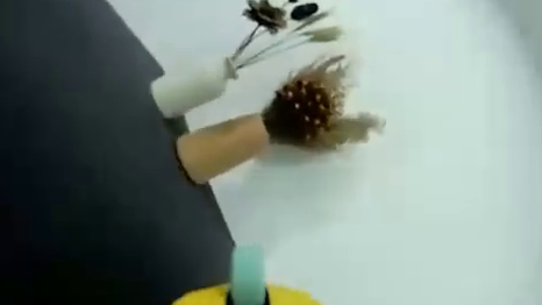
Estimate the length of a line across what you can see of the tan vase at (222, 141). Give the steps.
Physical size ≈ 7.3 cm
Endpoints: (214, 125), (235, 166)
Size in pixels = √((235 − 214)² + (166 − 125)²) = 46 px
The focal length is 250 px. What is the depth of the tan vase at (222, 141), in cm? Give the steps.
Distance from the camera = focal length × physical size ÷ size in pixels = 250 × 7.3 ÷ 46 = 39.7 cm
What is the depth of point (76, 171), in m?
0.13
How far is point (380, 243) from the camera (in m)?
0.47
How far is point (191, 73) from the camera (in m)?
0.36
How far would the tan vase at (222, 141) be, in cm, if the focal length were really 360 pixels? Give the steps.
Distance from the camera = focal length × physical size ÷ size in pixels = 360 × 7.3 ÷ 46 = 57.1 cm
